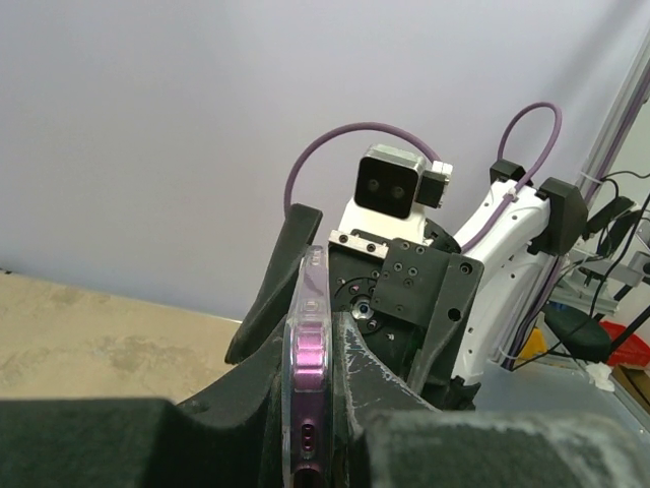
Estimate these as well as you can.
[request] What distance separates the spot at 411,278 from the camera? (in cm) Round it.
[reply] 28 centimetres
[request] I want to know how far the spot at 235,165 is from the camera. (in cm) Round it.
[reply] 76 centimetres
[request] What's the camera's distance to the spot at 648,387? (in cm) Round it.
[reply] 249 centimetres
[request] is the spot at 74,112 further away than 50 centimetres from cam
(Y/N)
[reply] Y
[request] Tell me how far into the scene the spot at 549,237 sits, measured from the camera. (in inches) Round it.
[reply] 19 inches
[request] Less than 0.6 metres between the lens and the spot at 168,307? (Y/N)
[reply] N
